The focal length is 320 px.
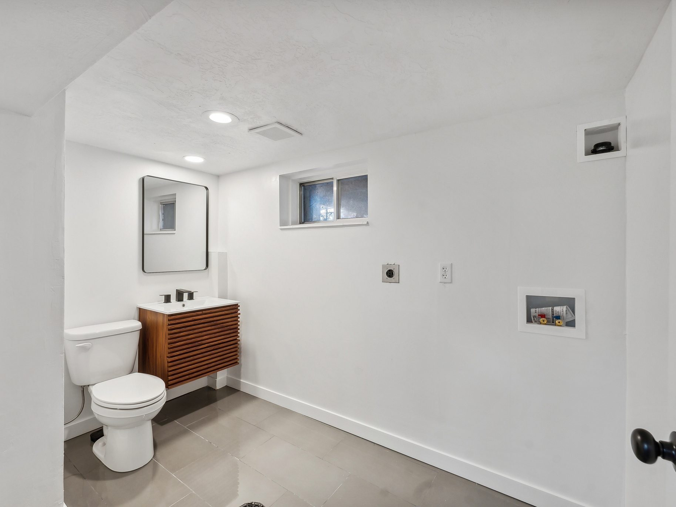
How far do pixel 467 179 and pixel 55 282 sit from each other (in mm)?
2105

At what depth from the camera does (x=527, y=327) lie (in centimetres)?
181

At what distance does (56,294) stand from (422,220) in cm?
192

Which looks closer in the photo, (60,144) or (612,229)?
(60,144)

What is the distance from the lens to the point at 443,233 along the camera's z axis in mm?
2071

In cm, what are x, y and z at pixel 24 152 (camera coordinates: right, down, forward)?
(-111, -36, 110)

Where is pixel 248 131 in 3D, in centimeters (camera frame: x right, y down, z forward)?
(-59, -80, 210)

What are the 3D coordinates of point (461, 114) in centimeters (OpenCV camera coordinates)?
(71, -80, 190)

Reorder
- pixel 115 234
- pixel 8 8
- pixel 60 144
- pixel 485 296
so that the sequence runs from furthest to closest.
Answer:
pixel 115 234 > pixel 485 296 > pixel 60 144 > pixel 8 8

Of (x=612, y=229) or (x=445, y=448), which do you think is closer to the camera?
(x=612, y=229)

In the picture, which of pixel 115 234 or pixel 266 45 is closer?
pixel 266 45

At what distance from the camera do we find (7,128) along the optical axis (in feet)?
3.44

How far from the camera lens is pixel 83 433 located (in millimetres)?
2355

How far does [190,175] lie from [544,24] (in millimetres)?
2869

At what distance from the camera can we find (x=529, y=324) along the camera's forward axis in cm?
181

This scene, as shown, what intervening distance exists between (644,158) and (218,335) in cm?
290

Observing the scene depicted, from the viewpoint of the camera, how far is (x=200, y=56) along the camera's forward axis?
129 cm

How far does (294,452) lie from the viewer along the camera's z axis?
2.18 meters

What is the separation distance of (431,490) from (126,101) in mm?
2718

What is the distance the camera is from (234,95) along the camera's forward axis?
1.62 metres

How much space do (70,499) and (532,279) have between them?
2767mm

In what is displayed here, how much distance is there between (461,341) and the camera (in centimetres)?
201

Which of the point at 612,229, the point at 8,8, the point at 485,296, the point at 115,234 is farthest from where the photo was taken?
the point at 115,234
